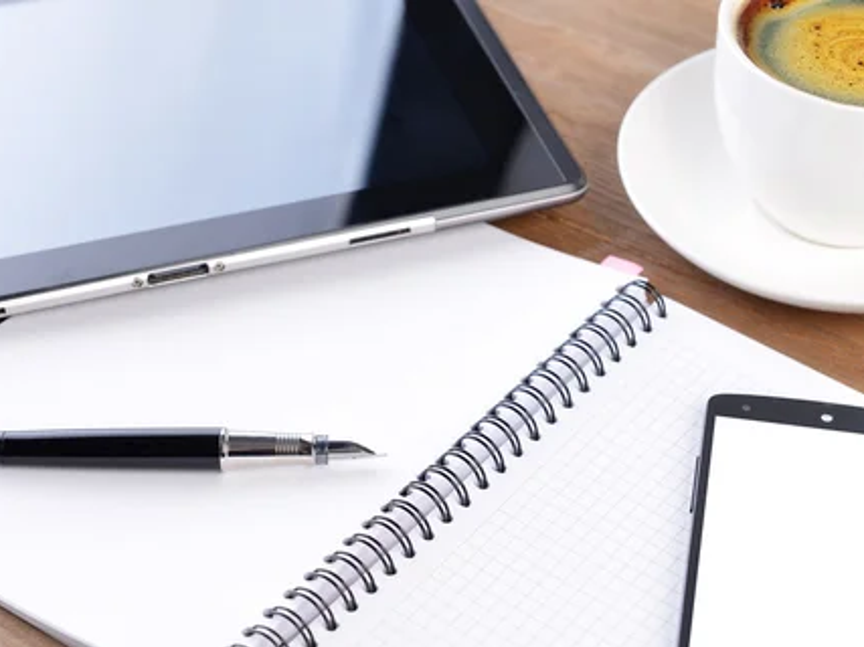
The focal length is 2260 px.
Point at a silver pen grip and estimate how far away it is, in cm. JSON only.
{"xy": [272, 449], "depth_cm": 67.0}
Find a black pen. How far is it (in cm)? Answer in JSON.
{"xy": [152, 449], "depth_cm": 66.8}
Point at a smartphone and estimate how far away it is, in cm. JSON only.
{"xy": [816, 601], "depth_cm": 62.9}
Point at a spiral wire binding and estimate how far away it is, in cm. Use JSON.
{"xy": [440, 490], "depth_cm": 66.7}
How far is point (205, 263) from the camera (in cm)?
72.0
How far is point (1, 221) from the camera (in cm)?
72.0
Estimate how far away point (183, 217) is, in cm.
72.7
